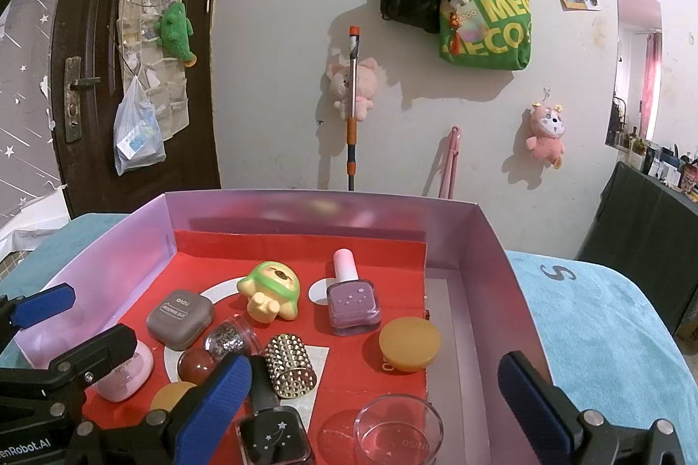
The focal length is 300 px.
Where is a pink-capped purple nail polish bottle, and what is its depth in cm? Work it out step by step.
Position in the image: (354, 309)
Edge pixels: (327, 294), (374, 288)
Size in pixels = √((374 − 327)² + (294 − 288)²) = 47 px
Physical size ≈ 3.3 cm
Depth = focal length × physical size ÷ size in pixels = 300 × 3.3 ÷ 47 = 21.1 cm
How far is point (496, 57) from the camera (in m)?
0.75
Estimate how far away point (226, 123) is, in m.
1.14
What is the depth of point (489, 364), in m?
0.17
